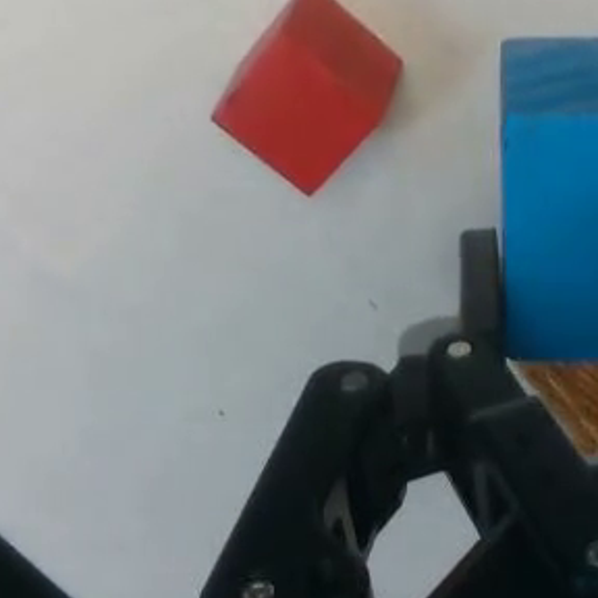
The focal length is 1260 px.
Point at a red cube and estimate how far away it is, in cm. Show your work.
Position in the image: (310, 90)
Opposite edges: (259, 155), (363, 26)
Span in the image = sqrt((363 - 259)^2 + (155 - 26)^2) = 166 px
Actual span ≈ 6.6 cm
Depth = focal length * actual span / span in the image = 1260 * 6.6 / 166 = 50.1 cm
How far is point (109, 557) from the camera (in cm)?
74.3
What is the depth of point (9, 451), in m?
0.694
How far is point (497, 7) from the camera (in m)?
0.495
